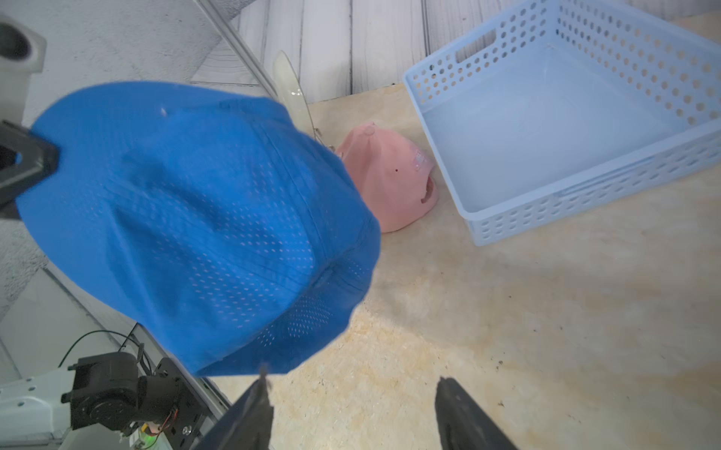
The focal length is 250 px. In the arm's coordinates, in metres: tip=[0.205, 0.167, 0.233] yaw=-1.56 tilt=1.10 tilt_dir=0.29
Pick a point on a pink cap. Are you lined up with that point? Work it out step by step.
Pink cap: pixel (390, 179)
Spot straight below the gripper: (457, 402)
Offset right in the picture ≈ -0.030 m
Offset up in the picture ≈ 0.246 m
Picture right, in the arm's axes = (cos(yaw), sin(yaw)) = (cos(-1.56), sin(-1.56)) = (0.011, -1.000)
Picture up, in the arm's axes = (-sin(yaw), cos(yaw)) = (1.000, 0.011)
Move = offset right * picture right + offset up * picture up = -0.030 * (0.011, -1.000) + 0.246 * (1.000, 0.011) = (0.246, 0.033) m
New position = tip + move = (0.205, 0.167) + (0.246, 0.033) = (0.451, 0.200) m
Distance to move = sqrt(0.246^2 + 0.033^2) = 0.248 m
Lined up (within 0.02 m)? 0.248 >= 0.02, so no
